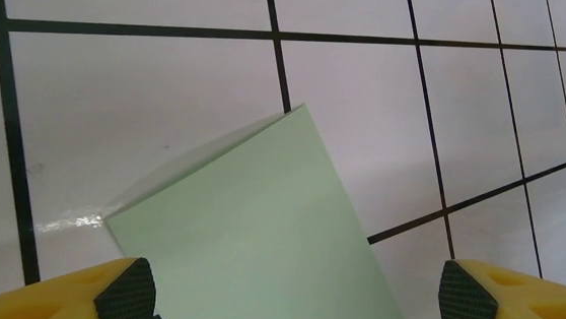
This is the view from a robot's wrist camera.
To aim at the green paper near (271, 285), where should the TCP go, across and up or down?
A: left: 0.01 m and down: 0.05 m B: left: 0.01 m and up: 0.05 m
Answer: A
